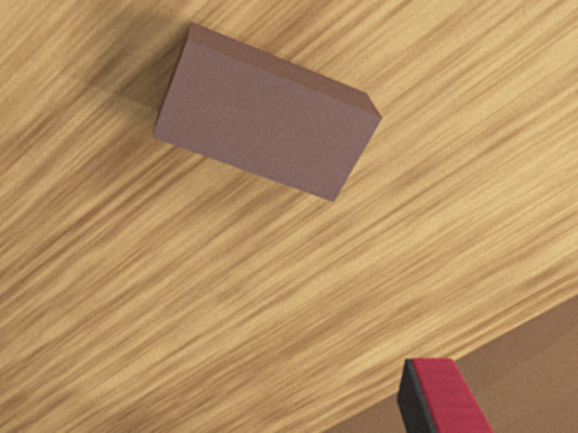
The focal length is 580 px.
horizontal and vertical fingertip correction for the block seen at column 264, row 114 (meters)	0.020 to the right, 0.008 up
the block seen at column 264, row 114 ahead of fingertips along the approach axis (meters)	0.119
the spot at pixel column 470, row 257 offset from the fingertips along pointing direction (meters)	0.150
